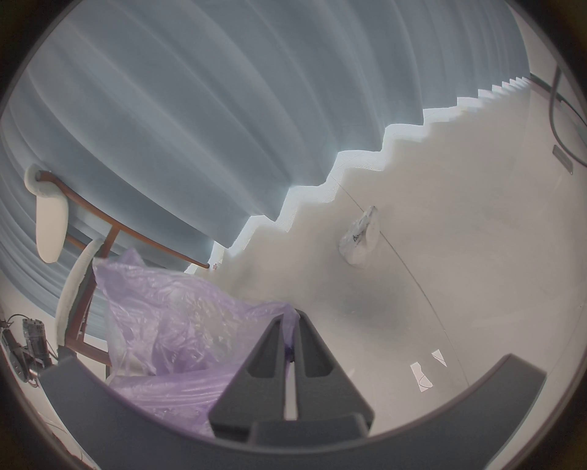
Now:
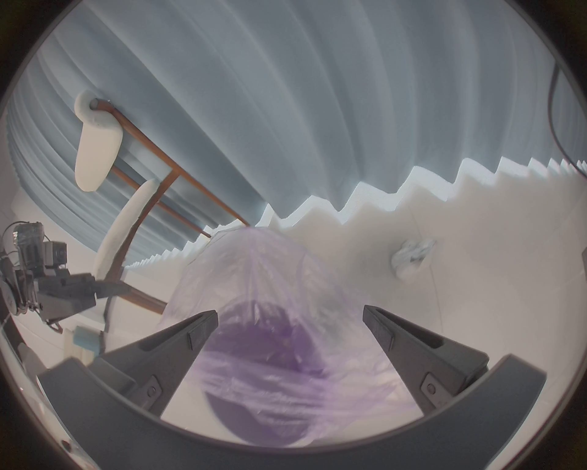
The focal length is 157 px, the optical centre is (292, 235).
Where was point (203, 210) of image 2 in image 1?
[157, 262]
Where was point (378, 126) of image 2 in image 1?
[274, 123]
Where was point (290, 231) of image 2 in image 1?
[239, 257]
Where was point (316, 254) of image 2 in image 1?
[267, 272]
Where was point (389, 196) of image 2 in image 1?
[321, 188]
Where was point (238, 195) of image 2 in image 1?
[181, 237]
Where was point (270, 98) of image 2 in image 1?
[172, 135]
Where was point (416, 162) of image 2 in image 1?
[339, 148]
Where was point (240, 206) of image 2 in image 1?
[187, 248]
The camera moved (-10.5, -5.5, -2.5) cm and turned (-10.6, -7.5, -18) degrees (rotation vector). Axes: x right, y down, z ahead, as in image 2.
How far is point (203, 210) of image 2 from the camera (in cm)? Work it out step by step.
In image 1: (157, 262)
Lens distortion: too large to triangulate
Estimated depth ≈ 66.9 cm
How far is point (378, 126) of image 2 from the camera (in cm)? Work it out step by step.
In image 1: (274, 123)
Lens distortion: too large to triangulate
Estimated depth ≈ 27.9 cm
